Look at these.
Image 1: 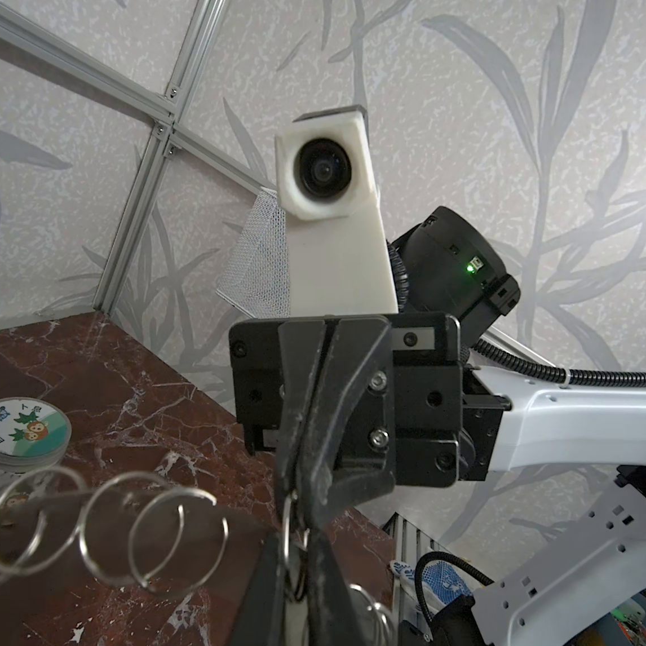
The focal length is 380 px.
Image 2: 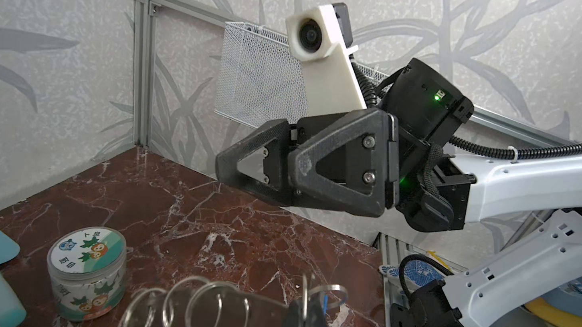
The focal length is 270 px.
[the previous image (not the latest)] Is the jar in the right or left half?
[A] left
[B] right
A
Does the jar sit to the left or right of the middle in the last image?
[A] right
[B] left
B
